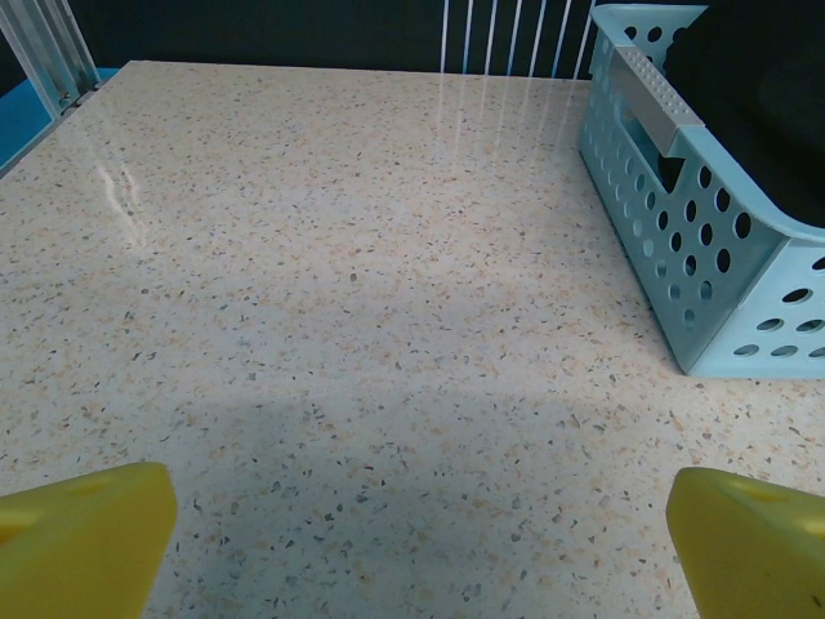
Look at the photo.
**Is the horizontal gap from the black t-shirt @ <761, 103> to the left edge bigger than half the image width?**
yes

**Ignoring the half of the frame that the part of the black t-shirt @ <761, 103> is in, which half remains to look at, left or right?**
left

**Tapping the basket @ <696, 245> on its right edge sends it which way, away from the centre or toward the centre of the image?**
toward the centre

